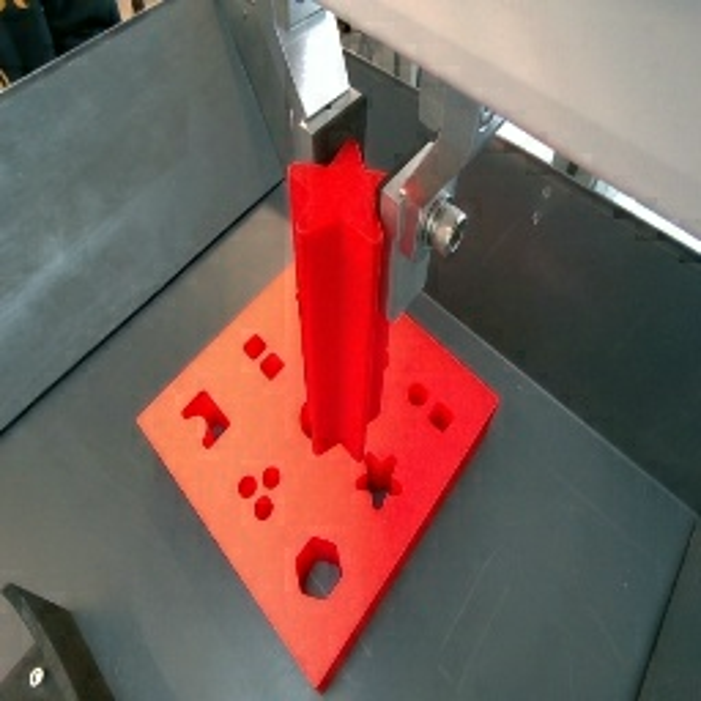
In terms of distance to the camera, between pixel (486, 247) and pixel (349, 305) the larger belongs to pixel (486, 247).
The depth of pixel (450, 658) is 33.2cm.
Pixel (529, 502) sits 38.4cm from the camera.
